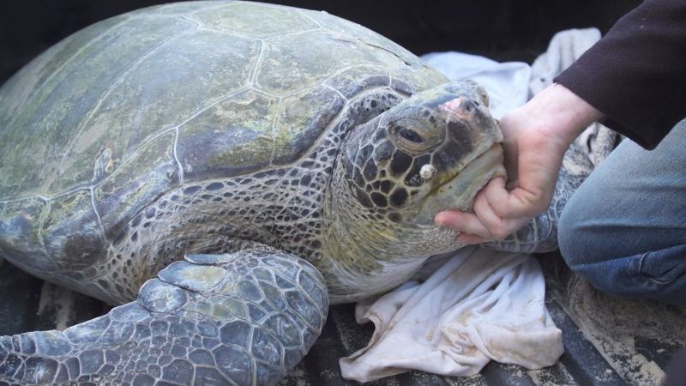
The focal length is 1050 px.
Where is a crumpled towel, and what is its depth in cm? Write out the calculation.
Pixel: (460, 320)
Endpoints: (341, 359), (544, 299)
Size in the image = √((544 - 341)² + (359 - 299)²) = 212 px
True size ≈ 23.0 cm
Depth = focal length · true size / size in the image = 1050 · 23.0 / 212 = 113.9 cm
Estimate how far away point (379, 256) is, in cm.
110.9
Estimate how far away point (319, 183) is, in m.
1.111
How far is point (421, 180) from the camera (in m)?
0.992
